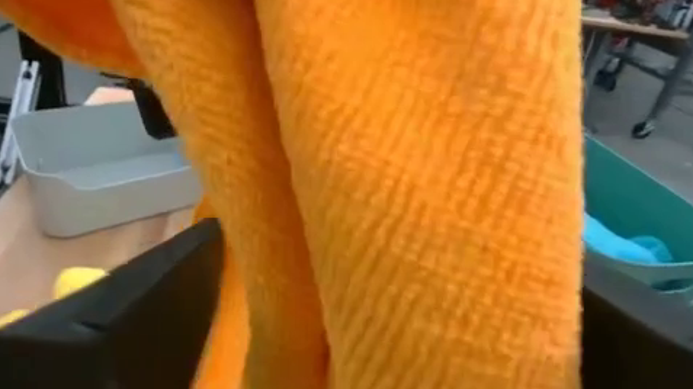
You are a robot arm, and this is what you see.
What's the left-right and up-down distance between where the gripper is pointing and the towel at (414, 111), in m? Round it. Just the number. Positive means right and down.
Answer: (+0.00, -0.04)
